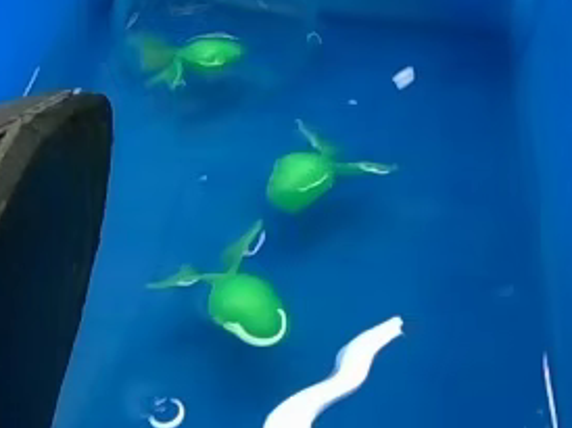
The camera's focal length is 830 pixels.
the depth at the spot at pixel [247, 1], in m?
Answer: 0.323 metres from the camera.
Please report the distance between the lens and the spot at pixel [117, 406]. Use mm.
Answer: Around 210 millimetres.
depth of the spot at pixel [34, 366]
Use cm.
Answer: Roughly 7.3 centimetres from the viewpoint.
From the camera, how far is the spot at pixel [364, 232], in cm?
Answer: Looks like 24.9 centimetres.
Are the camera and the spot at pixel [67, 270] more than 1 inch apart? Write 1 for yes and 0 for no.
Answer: 1
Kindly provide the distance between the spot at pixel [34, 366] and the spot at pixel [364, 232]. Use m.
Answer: I'd say 0.183 metres.
